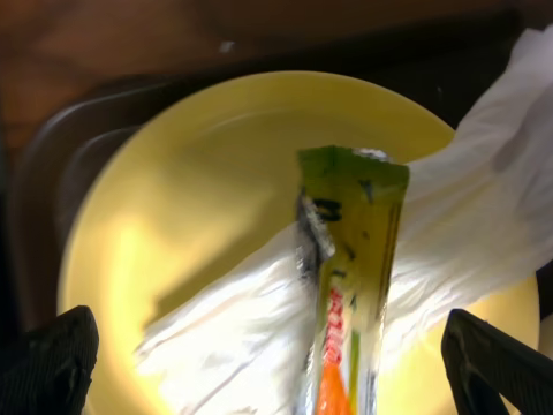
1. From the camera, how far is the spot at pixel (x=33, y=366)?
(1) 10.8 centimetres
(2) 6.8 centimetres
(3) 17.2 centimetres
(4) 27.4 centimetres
2
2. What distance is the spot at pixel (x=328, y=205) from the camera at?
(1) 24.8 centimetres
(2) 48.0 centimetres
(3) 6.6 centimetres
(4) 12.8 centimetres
4
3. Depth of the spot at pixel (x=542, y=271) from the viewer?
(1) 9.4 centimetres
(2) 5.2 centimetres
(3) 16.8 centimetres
3
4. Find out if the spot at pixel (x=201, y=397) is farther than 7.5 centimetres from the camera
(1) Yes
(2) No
1
